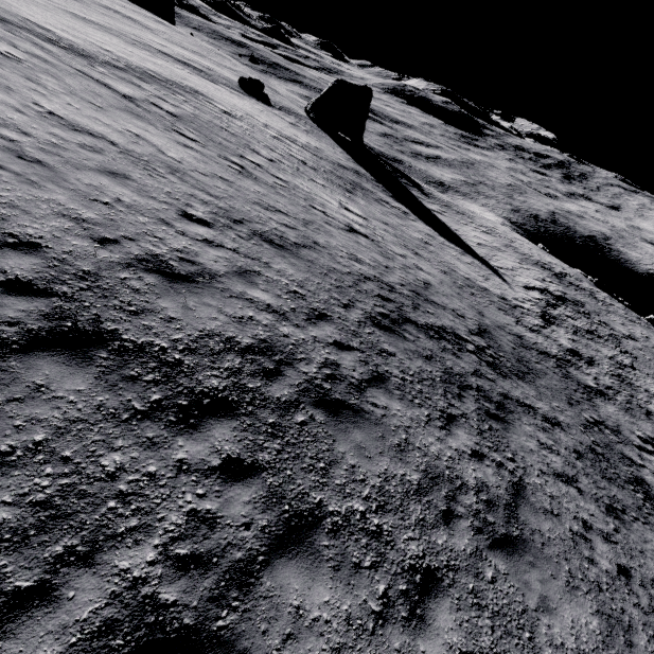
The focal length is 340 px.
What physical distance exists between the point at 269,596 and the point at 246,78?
46.6 meters

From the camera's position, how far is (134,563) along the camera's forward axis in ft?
11.6

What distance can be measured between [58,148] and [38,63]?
6629mm

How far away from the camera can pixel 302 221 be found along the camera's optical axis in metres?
13.3

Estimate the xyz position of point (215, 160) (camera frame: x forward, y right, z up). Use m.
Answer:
(13.37, -4.32, 6.48)

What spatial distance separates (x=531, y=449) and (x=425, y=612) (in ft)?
21.8

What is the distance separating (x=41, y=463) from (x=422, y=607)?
5213 millimetres

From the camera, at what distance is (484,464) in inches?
309

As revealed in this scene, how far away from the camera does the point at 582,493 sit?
368 inches

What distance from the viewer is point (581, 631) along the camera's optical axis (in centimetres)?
582

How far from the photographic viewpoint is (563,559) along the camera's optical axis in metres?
6.87

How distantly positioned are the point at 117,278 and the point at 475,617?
318 inches

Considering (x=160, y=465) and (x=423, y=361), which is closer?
(x=160, y=465)

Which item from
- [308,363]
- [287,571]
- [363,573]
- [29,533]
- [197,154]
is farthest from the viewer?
[197,154]

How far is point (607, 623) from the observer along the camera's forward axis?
6.24 m

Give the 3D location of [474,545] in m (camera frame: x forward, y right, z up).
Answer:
(5.97, 2.64, -3.90)

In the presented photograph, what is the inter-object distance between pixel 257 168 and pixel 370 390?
12.3 metres

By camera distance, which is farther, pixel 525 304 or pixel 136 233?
pixel 525 304

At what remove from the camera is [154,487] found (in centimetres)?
414

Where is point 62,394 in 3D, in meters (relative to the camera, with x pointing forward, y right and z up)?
(4.35, -3.36, -0.86)

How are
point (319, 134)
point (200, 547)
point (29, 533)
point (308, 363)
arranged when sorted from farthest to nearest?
point (319, 134) > point (308, 363) > point (200, 547) > point (29, 533)

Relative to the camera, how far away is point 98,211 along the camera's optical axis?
7279 millimetres

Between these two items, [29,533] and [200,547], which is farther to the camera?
[200,547]
